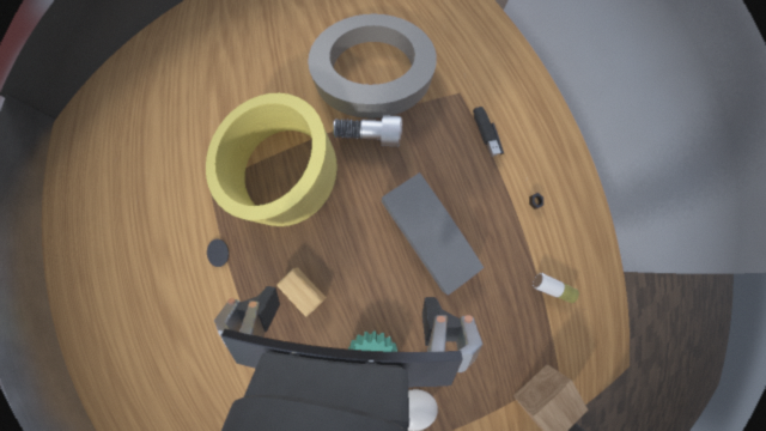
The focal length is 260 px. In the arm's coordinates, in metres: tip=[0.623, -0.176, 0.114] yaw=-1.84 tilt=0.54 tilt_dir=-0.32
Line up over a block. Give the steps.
Block: at (301, 291)
Where the gripper would land: (355, 290)
Offset right in the picture ≈ -0.040 m
Offset up in the picture ≈ -0.003 m
Picture right, in the arm's axes = (cos(yaw), sin(yaw)) = (cos(-1.84), sin(-1.84)) = (-0.266, -0.964)
Picture up, in the arm's axes = (-sin(yaw), cos(yaw)) = (0.964, -0.266)
Move = offset right × picture right + offset up × picture up = -0.040 × (-0.266, -0.964) + (-0.003) × (0.964, -0.266) = (0.008, 0.039) m
New position = tip + move = (0.623, -0.176) + (0.008, 0.039) = (0.631, -0.137) m
Length of the move = √(0.008² + 0.039²) = 0.040 m
Lined up already (within 0.02 m)? 0.040 ≥ 0.02, so no
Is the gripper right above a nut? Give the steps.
Nut: at (533, 200)
Where the gripper would land: (355, 290)
Offset right in the picture ≈ 0.150 m
Offset up in the picture ≈ 0.078 m
Picture right, in the arm's axes = (cos(yaw), sin(yaw)) = (cos(-1.84), sin(-1.84)) = (-0.266, -0.964)
Picture up, in the arm's axes = (-sin(yaw), cos(yaw)) = (0.964, -0.266)
Move = offset right × picture right + offset up × picture up = 0.150 × (-0.266, -0.964) + 0.078 × (0.964, -0.266) = (0.035, -0.165) m
New position = tip + move = (0.623, -0.176) + (0.035, -0.165) = (0.658, -0.341) m
Length of the move = √(0.035² + (-0.165)²) = 0.169 m
Lined up (within 0.02 m)? 0.169 ≥ 0.02, so no
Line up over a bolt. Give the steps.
Bolt: at (371, 129)
Where the gripper would land: (355, 290)
Offset right in the picture ≈ 0.006 m
Offset up in the picture ≈ 0.123 m
Picture right, in the arm's axes = (cos(yaw), sin(yaw)) = (cos(-1.84), sin(-1.84)) = (-0.266, -0.964)
Picture up, in the arm's axes = (-sin(yaw), cos(yaw)) = (0.964, -0.266)
Move = offset right × picture right + offset up × picture up = 0.006 × (-0.266, -0.964) + 0.123 × (0.964, -0.266) = (0.117, -0.039) m
New position = tip + move = (0.623, -0.176) + (0.117, -0.039) = (0.740, -0.215) m
Length of the move = √(0.117² + (-0.039)²) = 0.123 m
Lined up already (within 0.02 m)? 0.123 ≥ 0.02, so no
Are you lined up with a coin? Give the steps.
Coin: at (218, 253)
Where the gripper would land: (355, 290)
Offset right in the picture ≈ -0.124 m
Offset up in the picture ≈ 0.019 m
Picture right, in the arm's axes = (cos(yaw), sin(yaw)) = (cos(-1.84), sin(-1.84)) = (-0.266, -0.964)
Picture up, in the arm's axes = (-sin(yaw), cos(yaw)) = (0.964, -0.266)
Move = offset right × picture right + offset up × picture up = -0.124 × (-0.266, -0.964) + 0.019 × (0.964, -0.266) = (0.051, 0.114) m
New position = tip + move = (0.623, -0.176) + (0.051, 0.114) = (0.674, -0.062) m
Length of the move = √(0.051² + 0.114²) = 0.125 m
Lined up (within 0.02 m)? 0.125 ≥ 0.02, so no
